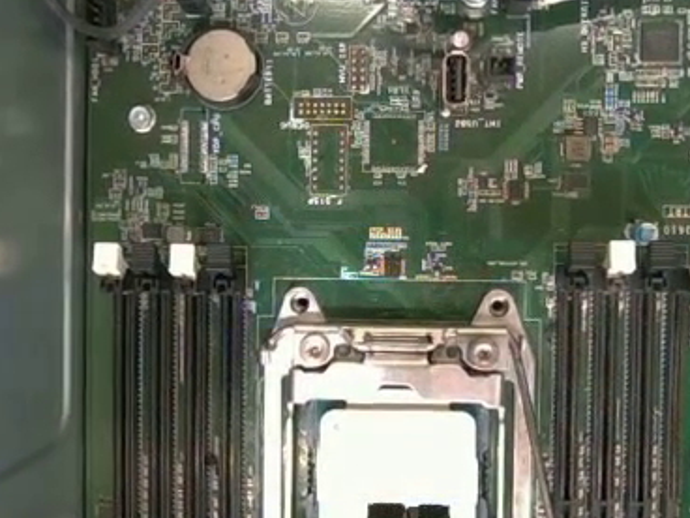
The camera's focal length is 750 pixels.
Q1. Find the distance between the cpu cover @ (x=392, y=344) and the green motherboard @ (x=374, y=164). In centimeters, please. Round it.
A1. Straight line: 5 centimetres.

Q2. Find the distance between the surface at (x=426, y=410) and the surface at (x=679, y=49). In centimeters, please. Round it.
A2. Straight line: 12 centimetres.

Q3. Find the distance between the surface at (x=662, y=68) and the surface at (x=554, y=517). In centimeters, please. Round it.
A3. Straight line: 13 centimetres.

